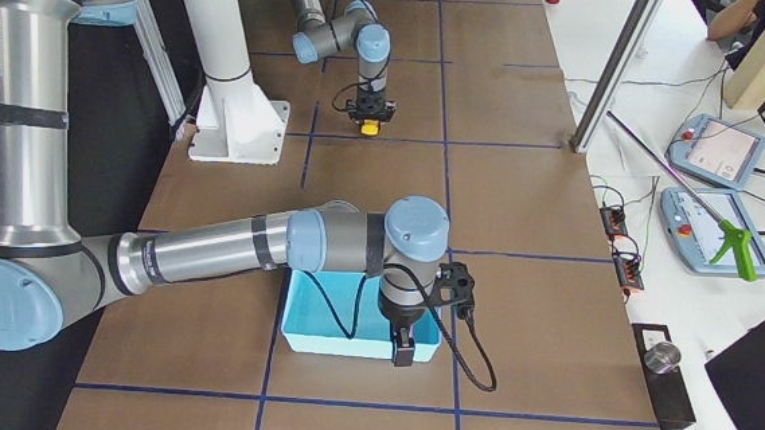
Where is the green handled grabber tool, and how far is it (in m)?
(738, 238), 1.239 m
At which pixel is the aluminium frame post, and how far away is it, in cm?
(627, 51), 117.4 cm
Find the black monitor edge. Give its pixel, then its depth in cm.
(749, 376), 90.2 cm
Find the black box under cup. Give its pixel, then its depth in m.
(670, 398), 1.062 m
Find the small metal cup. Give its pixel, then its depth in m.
(663, 356), 1.091 m
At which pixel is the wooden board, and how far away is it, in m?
(762, 66), 1.597 m
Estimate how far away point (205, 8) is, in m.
1.122
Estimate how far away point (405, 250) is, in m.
0.575
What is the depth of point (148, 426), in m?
0.990
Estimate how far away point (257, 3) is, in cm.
191.7
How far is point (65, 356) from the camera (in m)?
1.162
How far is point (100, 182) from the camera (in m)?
1.263
